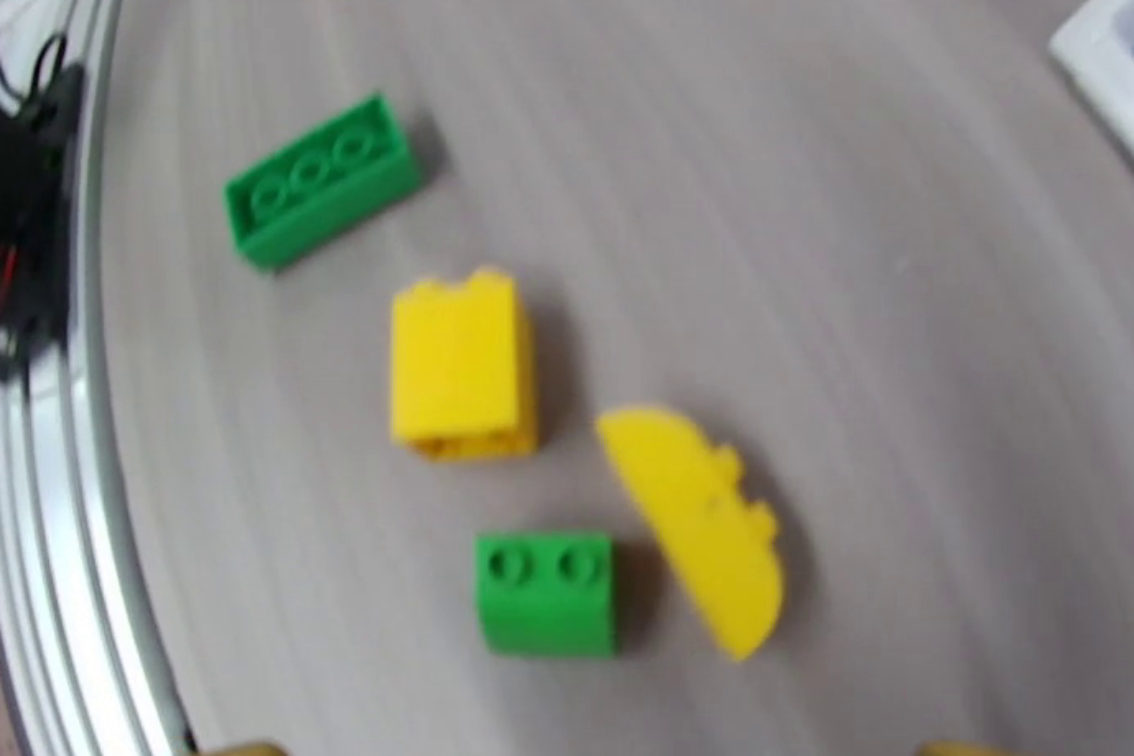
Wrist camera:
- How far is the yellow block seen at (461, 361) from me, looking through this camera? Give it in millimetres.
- around 164 millimetres
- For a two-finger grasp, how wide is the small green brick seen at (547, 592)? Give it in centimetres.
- around 3.2 centimetres
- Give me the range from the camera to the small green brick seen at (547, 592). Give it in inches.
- around 6.1 inches
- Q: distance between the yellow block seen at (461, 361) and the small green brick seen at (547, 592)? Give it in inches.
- around 2.3 inches
